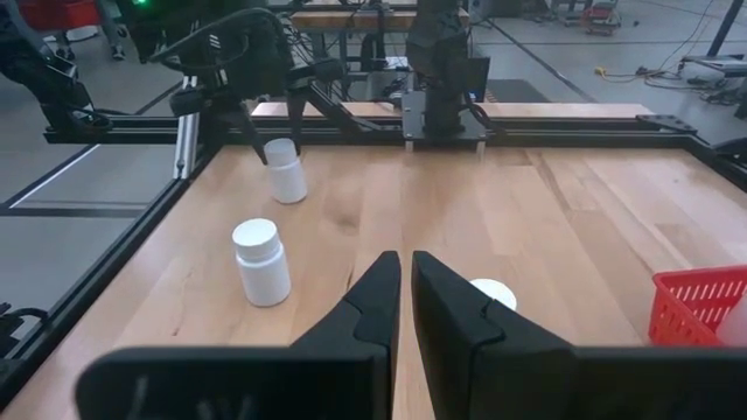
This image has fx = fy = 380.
Before the grasp: does the white cap at pixel (x=255, y=237) fit within a 0.014 m grip aperture? Reply YES or NO.
NO.
Please determine how far apart the white cap at pixel (x=255, y=237) and the red perforated plastic basket at pixel (x=698, y=293) are. (Unit: m) No need to be exact.
0.35 m.
